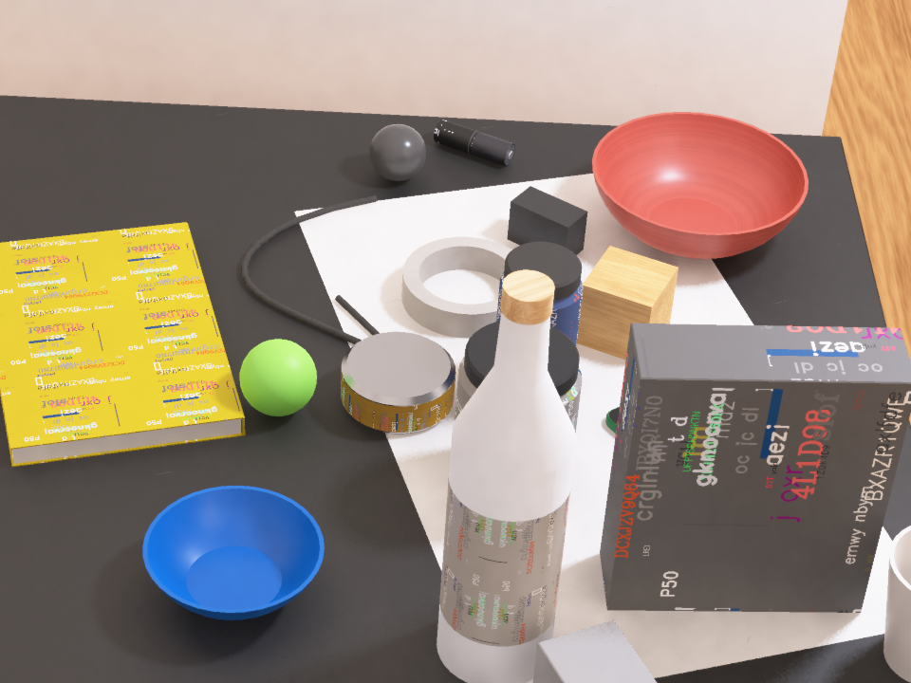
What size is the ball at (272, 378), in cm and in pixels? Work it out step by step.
True size ≈ 5.5 cm
Opposite edges: (240, 378), (316, 378)
Size in pixels = 316 - 240 = 76 px
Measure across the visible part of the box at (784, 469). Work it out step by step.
True size ≈ 18.4 cm
Opposite edges: (611, 466), (894, 471)
Size in pixels = √((894 - 611)² + (471 - 466)²) = 283 px
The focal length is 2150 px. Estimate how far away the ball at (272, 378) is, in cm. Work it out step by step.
Distance from the camera = focal length · true size / size in pixels = 2150 · 5.5 / 76 = 155.6 cm
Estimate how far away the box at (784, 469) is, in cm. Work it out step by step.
Distance from the camera = focal length · true size / size in pixels = 2150 · 18.4 / 283 = 139.8 cm
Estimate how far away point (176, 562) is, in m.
1.456
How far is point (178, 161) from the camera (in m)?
1.844
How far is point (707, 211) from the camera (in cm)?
182.3
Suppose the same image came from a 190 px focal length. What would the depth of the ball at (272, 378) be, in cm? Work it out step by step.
Distance from the camera = focal length · true size / size in pixels = 190 · 5.5 / 76 = 13.8 cm
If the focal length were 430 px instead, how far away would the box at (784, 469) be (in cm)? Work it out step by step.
Distance from the camera = focal length · true size / size in pixels = 430 · 18.4 / 283 = 28.0 cm
